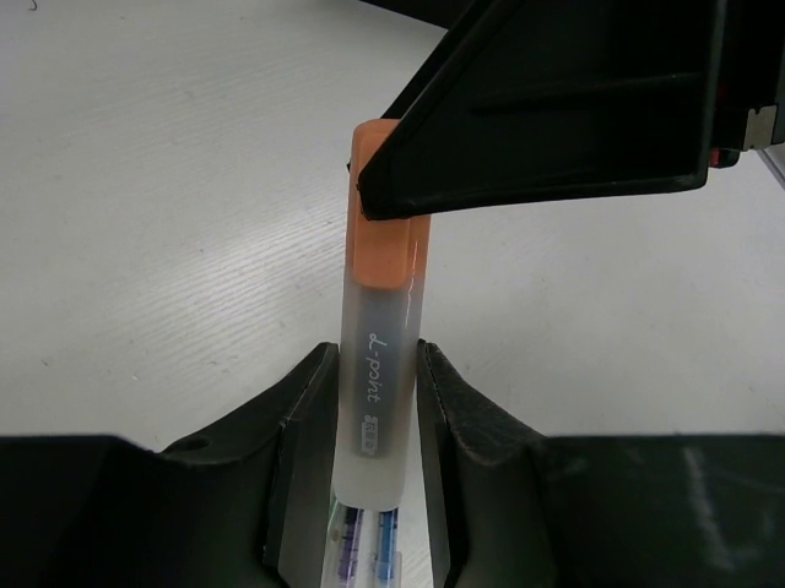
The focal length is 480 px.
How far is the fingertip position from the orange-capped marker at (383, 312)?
1.6 cm, roughly.
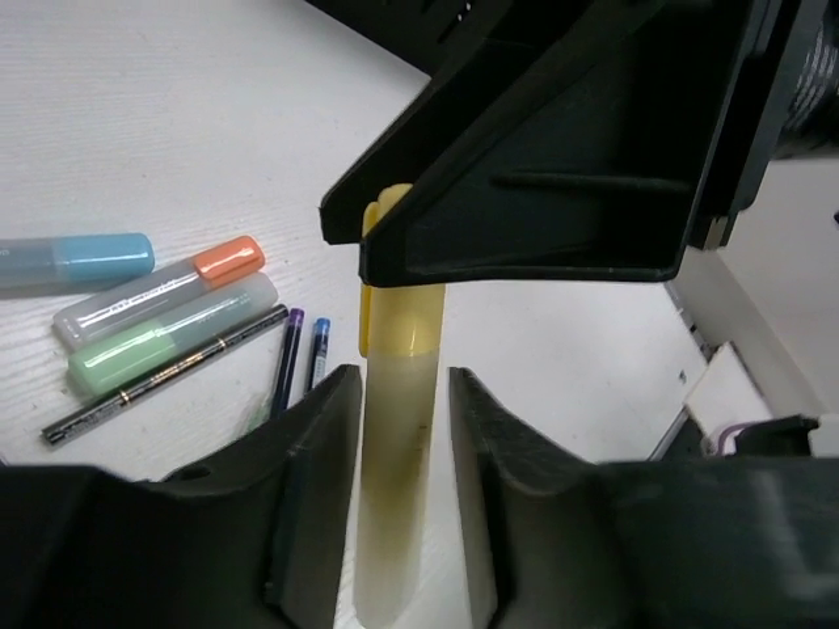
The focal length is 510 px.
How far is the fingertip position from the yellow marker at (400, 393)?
1.9 cm, roughly.
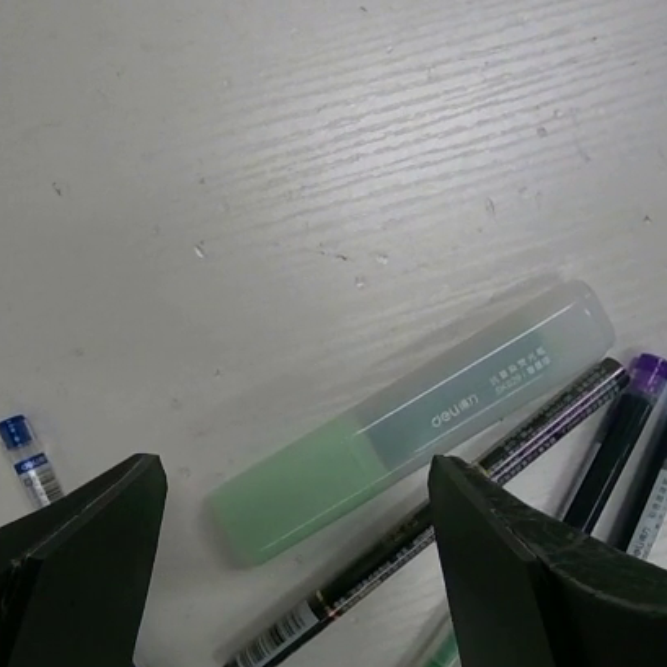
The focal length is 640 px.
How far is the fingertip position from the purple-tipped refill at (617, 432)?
9.4 cm, roughly.
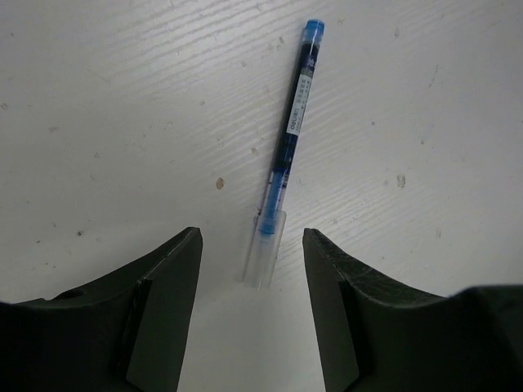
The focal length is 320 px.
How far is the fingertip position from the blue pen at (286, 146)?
4.8 cm, roughly.
